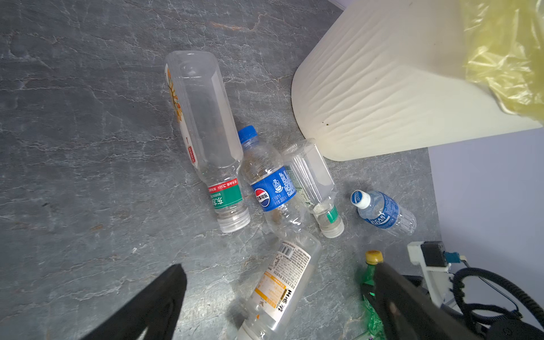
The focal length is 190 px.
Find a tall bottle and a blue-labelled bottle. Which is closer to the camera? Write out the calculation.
Tall bottle: pixel (191, 68), depth ≈ 21.8 cm
Blue-labelled bottle: pixel (378, 209), depth ≈ 36.5 cm
Depths: 21.8 < 36.5
Answer: tall bottle
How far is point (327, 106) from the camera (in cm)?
29.4
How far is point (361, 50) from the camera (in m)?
0.227
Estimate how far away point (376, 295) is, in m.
0.088
